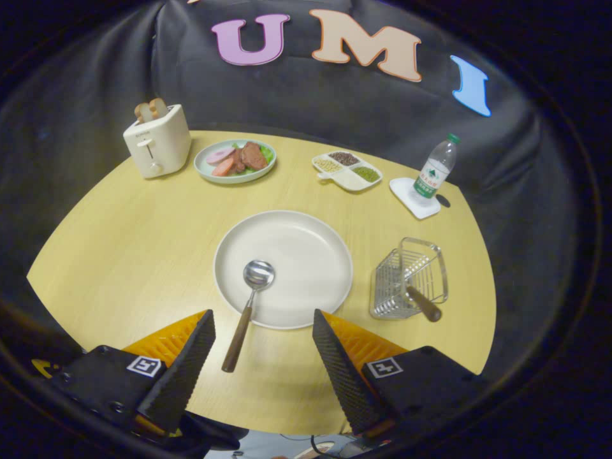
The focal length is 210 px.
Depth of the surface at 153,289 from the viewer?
24.7 centimeters.
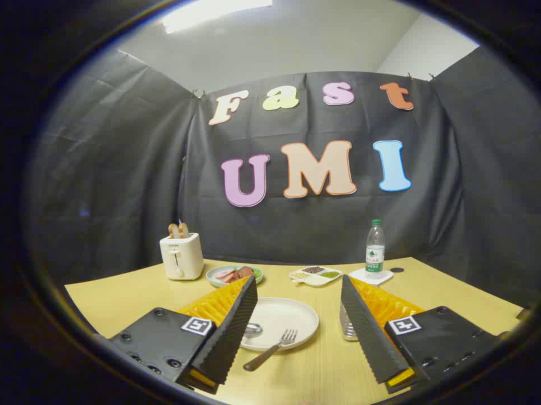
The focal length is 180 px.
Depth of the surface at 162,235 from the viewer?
102.5 centimeters.
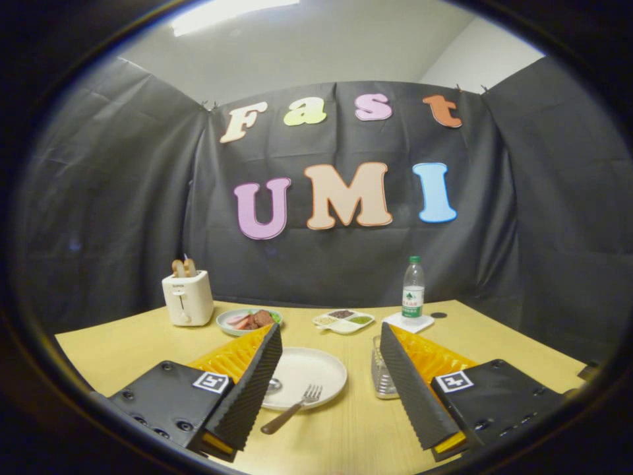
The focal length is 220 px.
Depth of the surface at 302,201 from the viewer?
92.5 centimeters.
